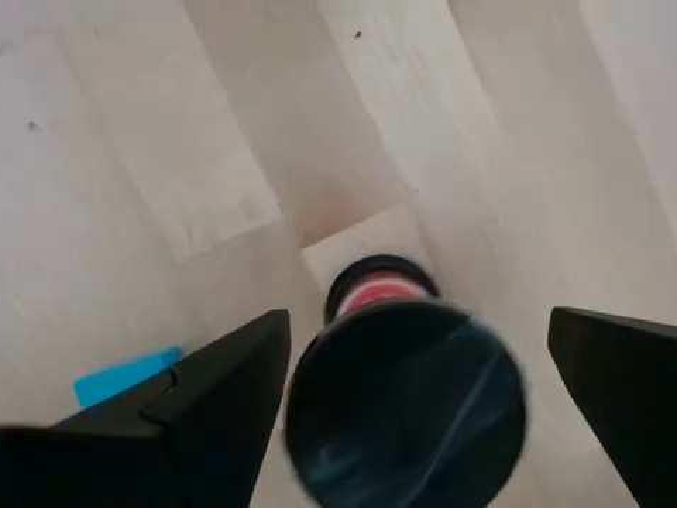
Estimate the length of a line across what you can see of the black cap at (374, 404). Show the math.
Actual size ≈ 4.2 cm
Edges: (289, 404), (523, 404)
Apparent size = 523 − 289 = 234 px
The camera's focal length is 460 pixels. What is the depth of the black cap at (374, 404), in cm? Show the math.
Distance from the camera = focal length × actual size / apparent size = 460 × 4.2 / 234 = 8.3 cm
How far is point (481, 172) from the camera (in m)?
0.18
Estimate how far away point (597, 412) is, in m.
0.09
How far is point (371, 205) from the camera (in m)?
0.18
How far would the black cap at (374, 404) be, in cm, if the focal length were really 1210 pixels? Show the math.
Distance from the camera = focal length × actual size / apparent size = 1210 × 4.2 / 234 = 21.7 cm
